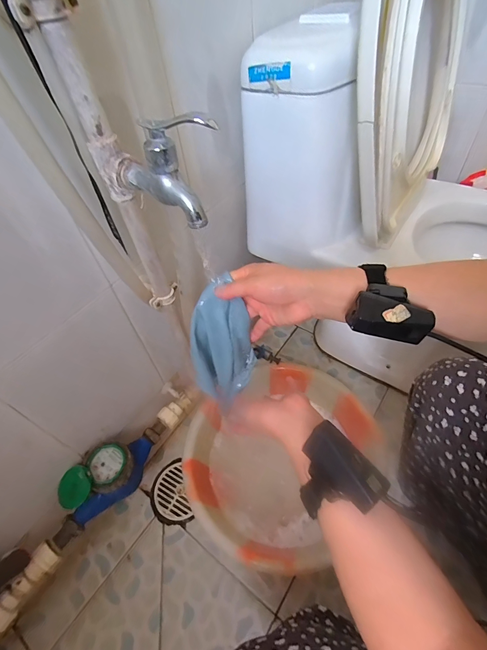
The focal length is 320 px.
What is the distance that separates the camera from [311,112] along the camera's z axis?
47.7 cm

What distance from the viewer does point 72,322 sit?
0.451 meters

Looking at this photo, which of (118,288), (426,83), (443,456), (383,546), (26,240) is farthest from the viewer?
(426,83)

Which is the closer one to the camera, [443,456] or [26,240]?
[26,240]

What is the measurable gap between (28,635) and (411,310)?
869mm

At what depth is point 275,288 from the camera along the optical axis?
327 millimetres

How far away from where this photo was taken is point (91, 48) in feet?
1.129

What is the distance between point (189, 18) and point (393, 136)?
12.07 inches

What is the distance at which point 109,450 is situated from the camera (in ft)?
1.934

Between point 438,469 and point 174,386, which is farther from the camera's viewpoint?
point 174,386

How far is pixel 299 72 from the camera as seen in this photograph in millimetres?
445

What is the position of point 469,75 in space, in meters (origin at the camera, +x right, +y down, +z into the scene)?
(0.682, -0.750, 0.972)

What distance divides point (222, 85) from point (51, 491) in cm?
72.3

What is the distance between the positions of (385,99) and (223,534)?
0.697 m

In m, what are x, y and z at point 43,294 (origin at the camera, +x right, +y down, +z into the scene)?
(-0.250, -0.038, 0.402)

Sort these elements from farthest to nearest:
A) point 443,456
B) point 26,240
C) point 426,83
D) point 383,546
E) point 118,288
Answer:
point 426,83
point 118,288
point 443,456
point 26,240
point 383,546

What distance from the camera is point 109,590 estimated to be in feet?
2.074

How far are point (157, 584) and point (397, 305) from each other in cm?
70.3

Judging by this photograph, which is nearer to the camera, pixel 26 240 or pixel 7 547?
pixel 26 240

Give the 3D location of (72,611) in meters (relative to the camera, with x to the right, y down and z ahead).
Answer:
(-0.327, 0.546, 0.616)

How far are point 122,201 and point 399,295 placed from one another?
0.315m

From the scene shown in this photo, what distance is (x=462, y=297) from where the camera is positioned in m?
0.296

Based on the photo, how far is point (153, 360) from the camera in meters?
0.631
